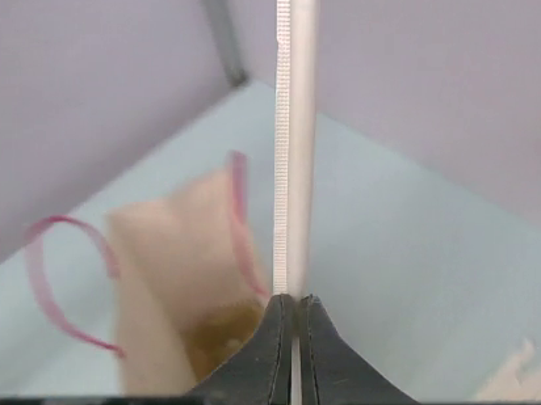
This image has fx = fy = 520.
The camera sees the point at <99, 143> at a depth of 88.9 cm.
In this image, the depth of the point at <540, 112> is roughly 55.5 cm.
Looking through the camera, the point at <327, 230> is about 74.0 cm away.
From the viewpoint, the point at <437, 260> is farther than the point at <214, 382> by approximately 58.3 cm.
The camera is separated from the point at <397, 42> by 65.9 cm.
